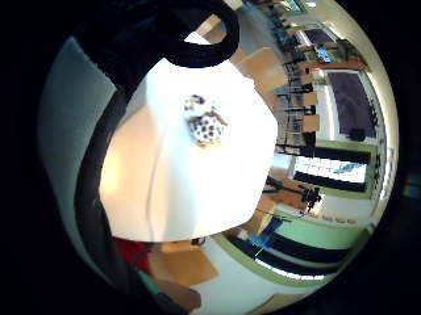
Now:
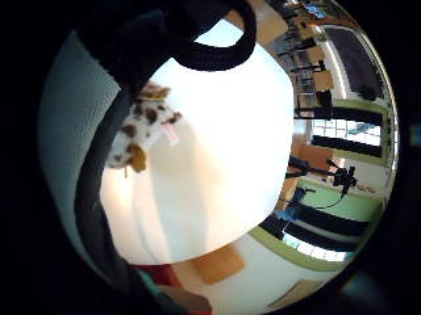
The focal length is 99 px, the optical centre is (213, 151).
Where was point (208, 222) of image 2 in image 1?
[211, 200]
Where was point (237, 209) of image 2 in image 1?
[228, 198]
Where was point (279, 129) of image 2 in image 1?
[261, 155]
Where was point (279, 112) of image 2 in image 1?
[262, 145]
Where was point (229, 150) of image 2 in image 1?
[232, 158]
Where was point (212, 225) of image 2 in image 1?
[213, 204]
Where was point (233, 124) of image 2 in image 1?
[237, 146]
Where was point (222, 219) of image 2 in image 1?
[219, 203]
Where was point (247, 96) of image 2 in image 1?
[246, 134]
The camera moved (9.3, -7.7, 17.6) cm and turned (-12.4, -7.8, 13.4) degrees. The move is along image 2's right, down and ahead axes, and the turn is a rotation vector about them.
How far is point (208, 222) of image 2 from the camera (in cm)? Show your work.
In image 1: (211, 200)
Lens distortion: too large to triangulate
Depth by eye ≈ 21.7 cm
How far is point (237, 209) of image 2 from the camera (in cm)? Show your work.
In image 1: (228, 198)
Lens distortion: too large to triangulate
Depth by eye ≈ 26.5 cm
